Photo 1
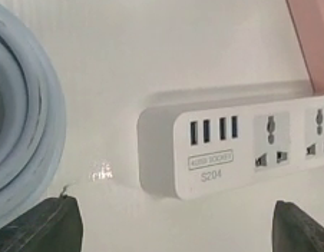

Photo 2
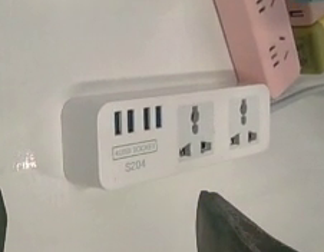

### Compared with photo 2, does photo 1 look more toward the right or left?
left

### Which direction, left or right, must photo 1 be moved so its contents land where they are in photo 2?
left

